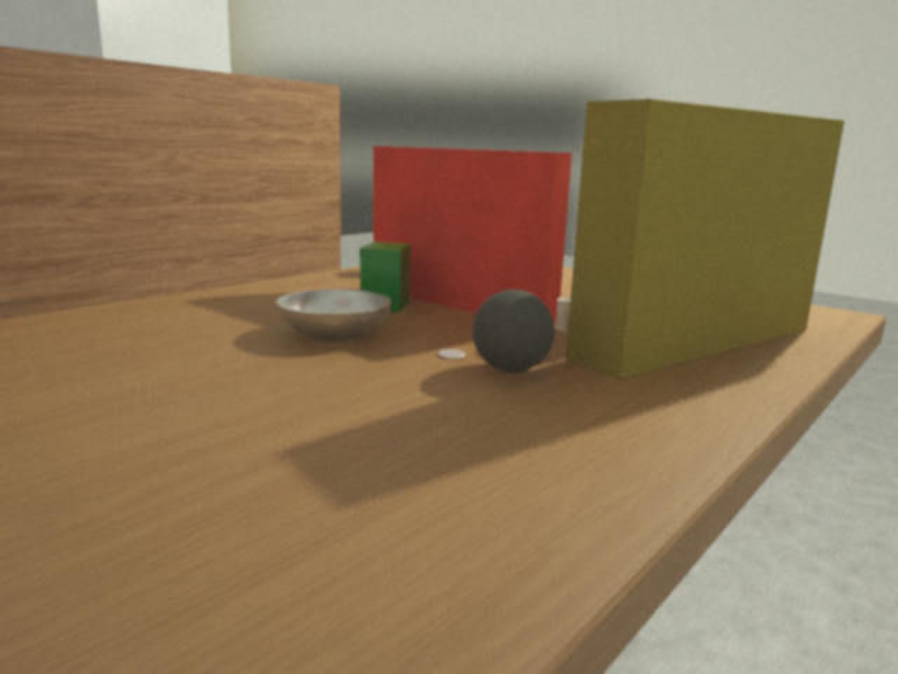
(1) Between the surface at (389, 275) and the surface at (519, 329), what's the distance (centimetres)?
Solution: 21.2 centimetres
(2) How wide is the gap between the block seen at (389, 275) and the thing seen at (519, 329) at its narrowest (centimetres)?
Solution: 15.3 centimetres
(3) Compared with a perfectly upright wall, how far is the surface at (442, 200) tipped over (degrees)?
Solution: 0°
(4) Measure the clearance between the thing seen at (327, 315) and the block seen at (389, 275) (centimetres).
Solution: 4.2 centimetres
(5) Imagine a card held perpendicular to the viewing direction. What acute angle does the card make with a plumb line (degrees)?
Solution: 16°
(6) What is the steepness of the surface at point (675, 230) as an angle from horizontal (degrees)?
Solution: 90°
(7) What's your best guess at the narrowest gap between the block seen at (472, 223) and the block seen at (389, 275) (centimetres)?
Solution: 1.5 centimetres
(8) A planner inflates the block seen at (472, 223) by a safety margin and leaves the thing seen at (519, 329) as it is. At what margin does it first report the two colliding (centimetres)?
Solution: 9.8 centimetres
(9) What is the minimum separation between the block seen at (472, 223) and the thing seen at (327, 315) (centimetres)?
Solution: 9.9 centimetres
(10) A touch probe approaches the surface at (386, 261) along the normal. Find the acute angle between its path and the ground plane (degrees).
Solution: 0°
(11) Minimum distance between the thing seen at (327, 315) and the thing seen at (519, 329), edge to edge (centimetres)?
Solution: 8.4 centimetres
